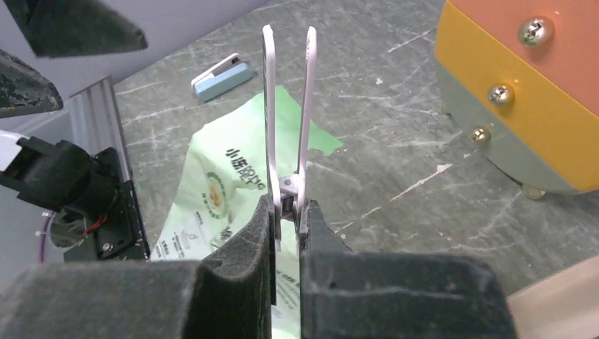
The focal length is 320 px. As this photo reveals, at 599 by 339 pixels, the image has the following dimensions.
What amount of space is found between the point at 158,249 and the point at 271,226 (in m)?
0.289

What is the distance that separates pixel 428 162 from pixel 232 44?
0.442 meters

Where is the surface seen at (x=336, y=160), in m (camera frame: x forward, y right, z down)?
(0.466, 0.054, -0.014)

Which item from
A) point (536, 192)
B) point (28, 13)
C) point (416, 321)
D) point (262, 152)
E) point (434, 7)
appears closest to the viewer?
point (416, 321)

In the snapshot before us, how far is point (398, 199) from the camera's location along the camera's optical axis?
41.9cm

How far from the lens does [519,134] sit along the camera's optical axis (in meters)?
0.316

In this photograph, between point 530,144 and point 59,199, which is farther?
point 59,199

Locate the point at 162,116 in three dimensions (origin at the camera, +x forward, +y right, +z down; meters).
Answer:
(0.590, -0.254, -0.098)

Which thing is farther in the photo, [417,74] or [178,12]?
[178,12]

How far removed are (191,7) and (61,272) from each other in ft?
2.317

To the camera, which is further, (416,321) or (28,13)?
(28,13)

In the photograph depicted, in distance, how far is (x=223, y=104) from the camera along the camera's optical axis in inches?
22.33

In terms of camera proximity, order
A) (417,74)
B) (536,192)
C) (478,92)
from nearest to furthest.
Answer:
1. (478,92)
2. (536,192)
3. (417,74)

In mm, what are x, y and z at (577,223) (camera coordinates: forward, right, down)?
(357, 324, 63)

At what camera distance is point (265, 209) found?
12.7 centimetres

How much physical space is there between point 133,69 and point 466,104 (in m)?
0.644

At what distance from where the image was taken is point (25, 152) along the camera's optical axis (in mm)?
392

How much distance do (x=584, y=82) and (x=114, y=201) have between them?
1.932 feet

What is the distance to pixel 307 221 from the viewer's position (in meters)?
0.113

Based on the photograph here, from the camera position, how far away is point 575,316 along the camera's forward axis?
0.709ft

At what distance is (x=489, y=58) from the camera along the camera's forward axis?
303 millimetres

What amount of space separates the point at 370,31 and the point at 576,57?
1.264ft

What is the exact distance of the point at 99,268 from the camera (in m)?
0.035
